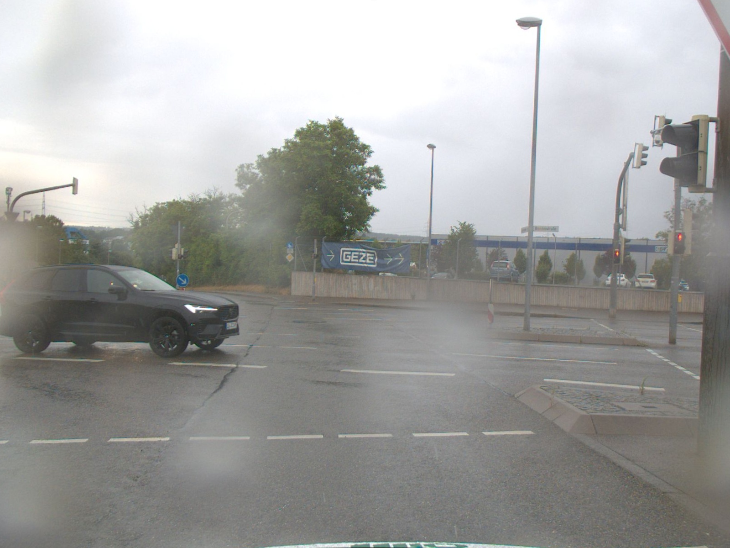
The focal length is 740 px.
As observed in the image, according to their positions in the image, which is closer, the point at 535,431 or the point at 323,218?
the point at 535,431

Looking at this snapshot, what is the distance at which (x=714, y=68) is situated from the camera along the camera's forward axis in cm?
631

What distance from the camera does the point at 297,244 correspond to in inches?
2036

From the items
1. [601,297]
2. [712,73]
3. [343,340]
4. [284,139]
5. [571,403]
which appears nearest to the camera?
[712,73]

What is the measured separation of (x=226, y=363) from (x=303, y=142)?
35771mm

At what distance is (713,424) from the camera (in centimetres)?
632

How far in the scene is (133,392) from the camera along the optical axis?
9.60 metres

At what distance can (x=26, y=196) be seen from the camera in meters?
41.5

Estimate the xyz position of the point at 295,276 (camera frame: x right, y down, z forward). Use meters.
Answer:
(-4.43, 0.17, 46.82)

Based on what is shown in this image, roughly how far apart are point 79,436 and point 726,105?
6447mm

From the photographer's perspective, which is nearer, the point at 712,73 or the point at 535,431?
the point at 712,73

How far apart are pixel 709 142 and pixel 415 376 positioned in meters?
5.88

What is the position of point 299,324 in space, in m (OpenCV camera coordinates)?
(-1.99, 1.45, 22.25)

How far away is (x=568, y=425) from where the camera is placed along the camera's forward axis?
293 inches

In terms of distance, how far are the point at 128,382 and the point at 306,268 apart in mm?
38295

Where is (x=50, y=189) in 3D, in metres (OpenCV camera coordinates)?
(-17.63, -4.51, 41.42)

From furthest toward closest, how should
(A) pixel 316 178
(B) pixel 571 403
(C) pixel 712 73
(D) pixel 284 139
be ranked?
(D) pixel 284 139 → (A) pixel 316 178 → (B) pixel 571 403 → (C) pixel 712 73

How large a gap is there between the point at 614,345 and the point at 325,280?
95.8 feet

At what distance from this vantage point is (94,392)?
9.33m

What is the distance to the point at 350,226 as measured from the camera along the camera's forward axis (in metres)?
49.1

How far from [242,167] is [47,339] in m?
45.3

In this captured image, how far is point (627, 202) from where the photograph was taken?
102ft

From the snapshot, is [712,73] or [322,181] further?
[322,181]
